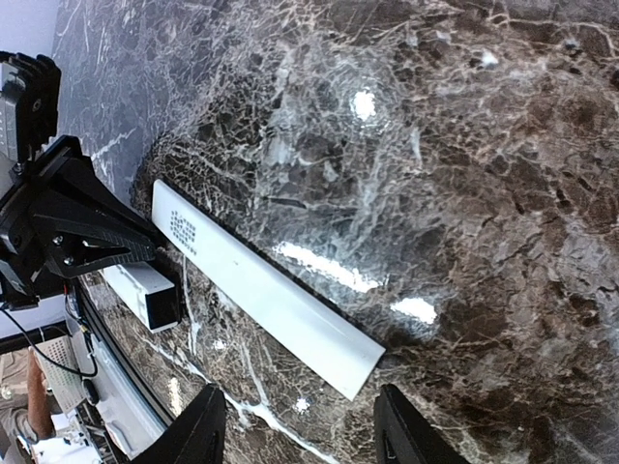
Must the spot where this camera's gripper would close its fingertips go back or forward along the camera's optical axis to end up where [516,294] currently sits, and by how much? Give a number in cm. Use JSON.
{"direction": "back", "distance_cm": 2.0}

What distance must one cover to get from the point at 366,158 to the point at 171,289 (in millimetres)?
141

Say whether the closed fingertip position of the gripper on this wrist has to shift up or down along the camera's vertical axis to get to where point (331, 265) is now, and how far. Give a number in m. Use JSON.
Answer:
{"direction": "up", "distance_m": 0.041}

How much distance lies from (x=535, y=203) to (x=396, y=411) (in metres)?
0.063

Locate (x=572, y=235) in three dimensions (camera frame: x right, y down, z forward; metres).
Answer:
(0.066, 0.001, 0.062)

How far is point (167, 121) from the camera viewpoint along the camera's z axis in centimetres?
16.8

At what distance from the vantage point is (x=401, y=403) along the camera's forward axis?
0.078 metres

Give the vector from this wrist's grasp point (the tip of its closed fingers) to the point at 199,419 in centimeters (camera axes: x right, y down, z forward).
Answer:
(-2.5, -0.6, -2.3)

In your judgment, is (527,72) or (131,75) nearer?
(527,72)

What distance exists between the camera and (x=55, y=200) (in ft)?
0.504

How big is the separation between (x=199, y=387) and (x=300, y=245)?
0.486 feet

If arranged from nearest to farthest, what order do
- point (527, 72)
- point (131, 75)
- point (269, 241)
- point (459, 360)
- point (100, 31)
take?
point (527, 72) → point (459, 360) → point (269, 241) → point (131, 75) → point (100, 31)

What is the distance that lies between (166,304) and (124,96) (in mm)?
155

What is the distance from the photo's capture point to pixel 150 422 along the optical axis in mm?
318

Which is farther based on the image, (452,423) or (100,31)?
(100,31)

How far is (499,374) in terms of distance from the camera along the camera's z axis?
0.257 ft

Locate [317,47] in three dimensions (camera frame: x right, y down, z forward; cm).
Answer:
(0.6, -6.2, 9.9)

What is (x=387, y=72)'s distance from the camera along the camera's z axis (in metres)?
0.086

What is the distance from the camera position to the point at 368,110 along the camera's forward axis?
0.093m

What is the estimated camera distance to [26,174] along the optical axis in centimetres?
15.5

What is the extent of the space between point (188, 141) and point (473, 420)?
0.559 ft

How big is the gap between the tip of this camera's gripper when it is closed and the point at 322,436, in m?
0.057

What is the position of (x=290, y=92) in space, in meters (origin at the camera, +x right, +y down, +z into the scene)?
(-0.003, -0.050, 0.110)

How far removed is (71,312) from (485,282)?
2.062ft

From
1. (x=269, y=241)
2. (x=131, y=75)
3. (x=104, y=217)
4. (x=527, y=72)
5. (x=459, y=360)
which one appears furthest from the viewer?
(x=131, y=75)

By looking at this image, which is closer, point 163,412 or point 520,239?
point 520,239

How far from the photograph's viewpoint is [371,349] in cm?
10.4
